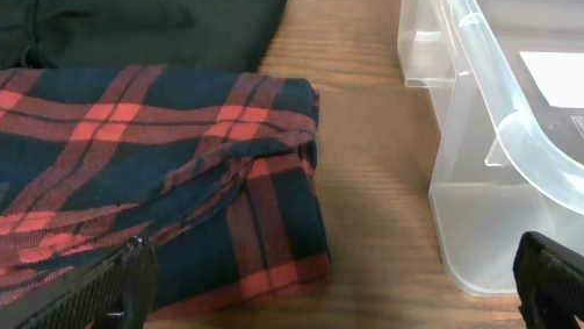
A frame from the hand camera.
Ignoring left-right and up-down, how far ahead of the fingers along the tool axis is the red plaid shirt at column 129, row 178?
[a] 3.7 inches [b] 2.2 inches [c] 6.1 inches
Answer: [a] 3.7 inches
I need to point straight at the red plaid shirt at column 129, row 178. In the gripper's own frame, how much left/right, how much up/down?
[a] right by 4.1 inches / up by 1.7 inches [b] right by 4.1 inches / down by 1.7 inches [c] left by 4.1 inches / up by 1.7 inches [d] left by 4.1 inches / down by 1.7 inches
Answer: [d] left by 4.1 inches / down by 1.7 inches
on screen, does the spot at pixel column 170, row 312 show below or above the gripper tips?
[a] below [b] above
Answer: [a] below
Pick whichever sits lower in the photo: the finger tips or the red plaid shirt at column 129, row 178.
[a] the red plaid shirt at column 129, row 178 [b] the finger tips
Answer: [b] the finger tips
